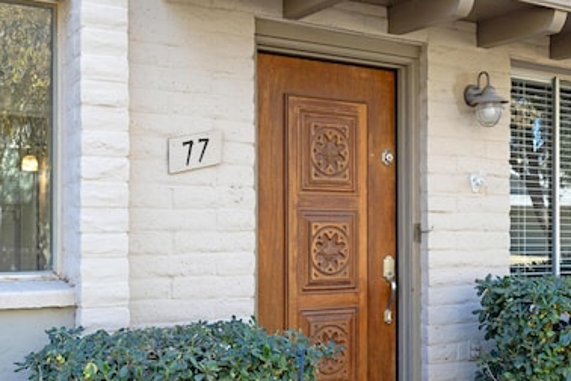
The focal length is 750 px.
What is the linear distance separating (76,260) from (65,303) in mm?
202

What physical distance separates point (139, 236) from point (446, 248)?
1.93 meters

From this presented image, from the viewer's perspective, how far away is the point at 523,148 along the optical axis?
5297mm

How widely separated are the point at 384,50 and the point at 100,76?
1807 millimetres

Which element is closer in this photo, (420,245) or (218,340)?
(218,340)

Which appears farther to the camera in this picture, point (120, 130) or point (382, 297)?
point (382, 297)

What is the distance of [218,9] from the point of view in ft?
13.2

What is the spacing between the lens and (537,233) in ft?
17.5

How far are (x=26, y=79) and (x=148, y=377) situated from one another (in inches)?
69.7

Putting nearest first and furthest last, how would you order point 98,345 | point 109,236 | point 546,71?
point 98,345, point 109,236, point 546,71

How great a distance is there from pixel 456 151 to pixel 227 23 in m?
1.67

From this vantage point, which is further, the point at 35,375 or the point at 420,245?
the point at 420,245

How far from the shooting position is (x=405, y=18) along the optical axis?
4322 mm

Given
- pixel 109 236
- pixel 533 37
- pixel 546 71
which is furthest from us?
pixel 546 71

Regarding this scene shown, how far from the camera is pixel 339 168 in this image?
14.8 feet

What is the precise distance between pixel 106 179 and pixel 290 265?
1.26 m

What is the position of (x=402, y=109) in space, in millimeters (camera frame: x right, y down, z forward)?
(743, -511, 4733)

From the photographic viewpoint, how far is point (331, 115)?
453cm

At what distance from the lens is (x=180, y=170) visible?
152 inches

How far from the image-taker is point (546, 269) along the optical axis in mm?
5359

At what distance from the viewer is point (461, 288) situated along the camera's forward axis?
4652 mm

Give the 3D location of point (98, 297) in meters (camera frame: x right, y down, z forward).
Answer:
(-0.87, 0.50, 3.52)

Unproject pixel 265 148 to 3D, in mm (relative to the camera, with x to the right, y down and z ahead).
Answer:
(-114, -236, 4317)
